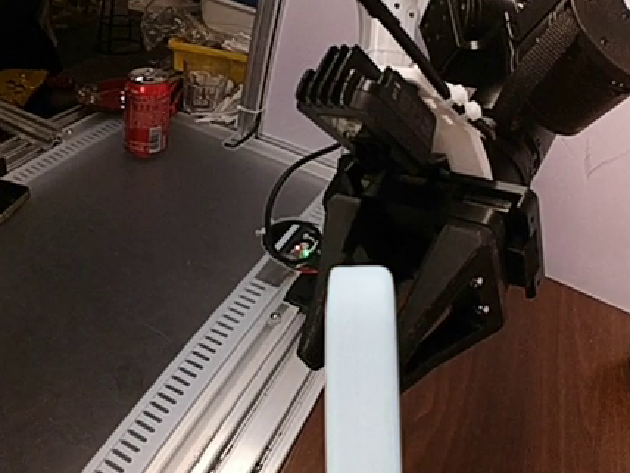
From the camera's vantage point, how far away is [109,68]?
104.11 inches

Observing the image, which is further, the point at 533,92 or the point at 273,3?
the point at 273,3

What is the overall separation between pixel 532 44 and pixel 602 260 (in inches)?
22.36

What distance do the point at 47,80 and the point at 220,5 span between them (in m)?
0.931

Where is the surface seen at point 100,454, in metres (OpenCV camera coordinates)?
(-0.168, 0.164, 0.337)

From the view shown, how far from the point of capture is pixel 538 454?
0.407 m

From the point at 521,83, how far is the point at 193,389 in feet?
1.123

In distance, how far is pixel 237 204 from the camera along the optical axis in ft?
2.066

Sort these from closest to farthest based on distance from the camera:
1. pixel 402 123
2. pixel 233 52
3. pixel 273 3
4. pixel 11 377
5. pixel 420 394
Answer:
pixel 402 123, pixel 11 377, pixel 420 394, pixel 273 3, pixel 233 52

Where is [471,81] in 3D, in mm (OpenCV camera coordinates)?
(93, -94, 281)

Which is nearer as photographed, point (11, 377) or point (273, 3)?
point (11, 377)

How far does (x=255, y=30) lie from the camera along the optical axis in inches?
26.73

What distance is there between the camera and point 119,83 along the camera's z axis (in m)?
0.817

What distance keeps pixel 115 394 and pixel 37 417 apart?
0.071 m

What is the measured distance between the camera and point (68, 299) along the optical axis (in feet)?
1.480

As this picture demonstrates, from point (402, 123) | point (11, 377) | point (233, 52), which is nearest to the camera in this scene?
point (402, 123)

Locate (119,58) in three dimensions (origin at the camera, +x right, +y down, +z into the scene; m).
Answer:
(-1.219, -1.094, 2.810)

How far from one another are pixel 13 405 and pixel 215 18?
30.66 inches

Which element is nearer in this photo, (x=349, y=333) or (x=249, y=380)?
(x=349, y=333)

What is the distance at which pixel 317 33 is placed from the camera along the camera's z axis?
66.8 centimetres

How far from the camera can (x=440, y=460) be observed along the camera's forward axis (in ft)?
1.282

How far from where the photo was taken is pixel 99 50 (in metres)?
2.883

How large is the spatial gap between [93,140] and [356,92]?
0.645 m
